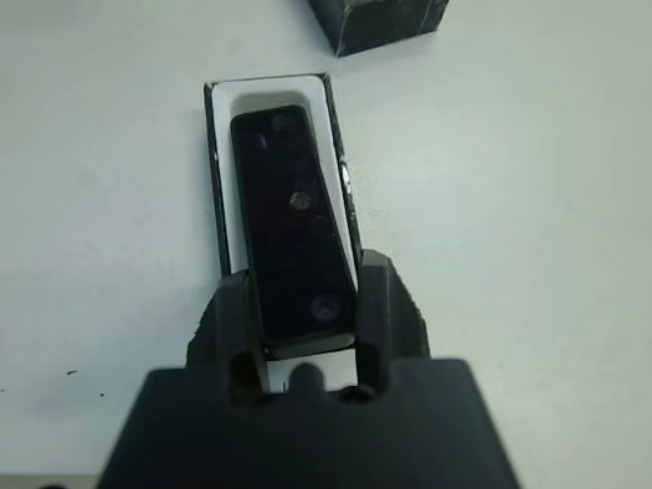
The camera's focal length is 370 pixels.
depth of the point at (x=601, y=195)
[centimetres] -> That's 17.3 centimetres.
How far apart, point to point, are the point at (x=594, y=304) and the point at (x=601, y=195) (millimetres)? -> Around 52 millimetres.
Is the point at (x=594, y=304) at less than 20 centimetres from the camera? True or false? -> true
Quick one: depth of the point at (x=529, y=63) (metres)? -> Approximately 0.195 metres.
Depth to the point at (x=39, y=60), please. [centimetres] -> 17.0 centimetres from the camera.
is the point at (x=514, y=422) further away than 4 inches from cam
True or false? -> true
